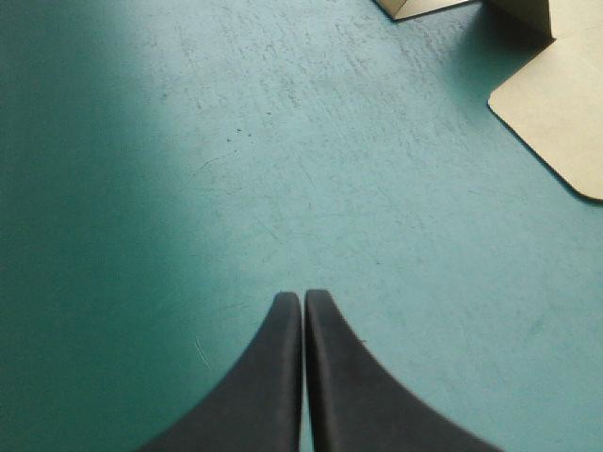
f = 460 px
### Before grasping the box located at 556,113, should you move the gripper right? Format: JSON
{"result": true}

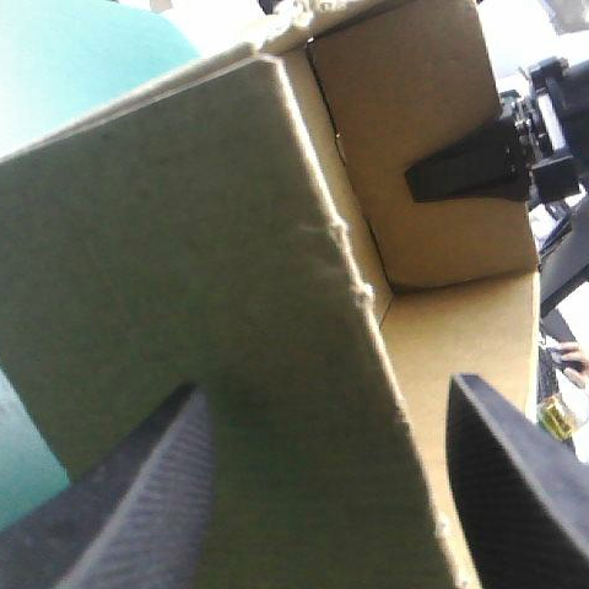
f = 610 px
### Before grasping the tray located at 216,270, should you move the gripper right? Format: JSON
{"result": false}

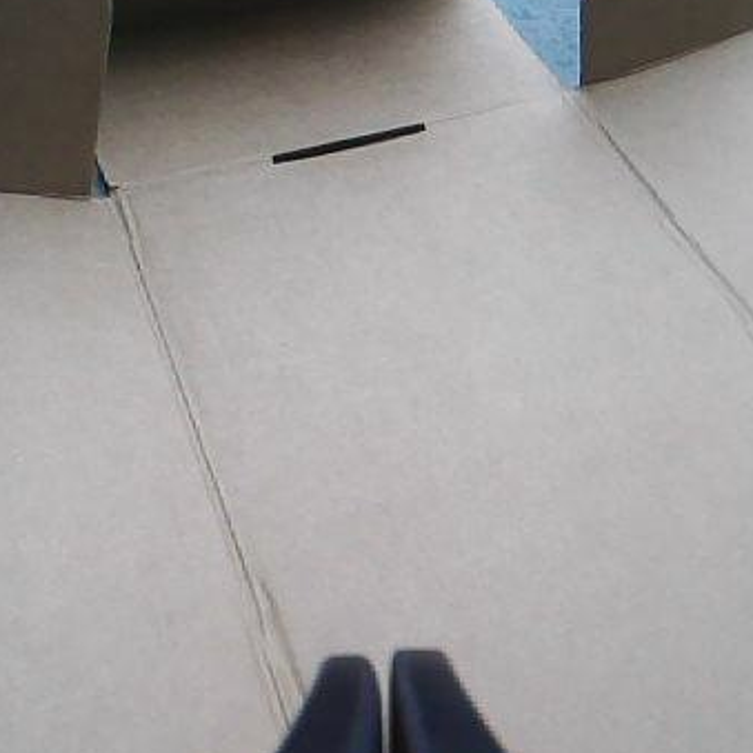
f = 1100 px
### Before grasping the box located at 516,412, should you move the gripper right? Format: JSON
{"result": true}

